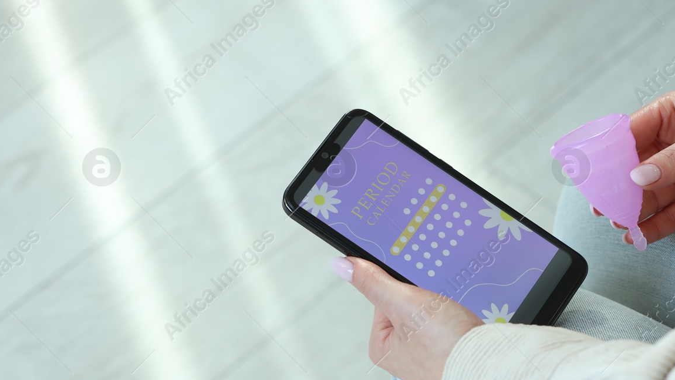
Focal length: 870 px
1. Where along the depth axis is the pink menstrual cup seen at (x=604, y=169), counting from the camera?
Roughly 0.405 m
2. How far is it from the pink menstrual cup seen at (x=604, y=169) over to the surface at (x=638, y=275)?
Roughly 0.059 m
3. Could you estimate how far the surface at (x=468, y=250) is from the camera?
Roughly 0.418 m
4. Between the smartphone seen at (x=432, y=225) and the surface at (x=363, y=175), what's the distance?
Roughly 0.041 m
5. How far does the smartphone seen at (x=432, y=225) lie from the point of view of this shot?
Roughly 0.417 m
6. How far does the surface at (x=638, y=275) lie from the point of view of this shot?
Roughly 0.430 m
7. Using depth, how far is the surface at (x=468, y=250) from the surface at (x=609, y=257)?
Roughly 0.075 m
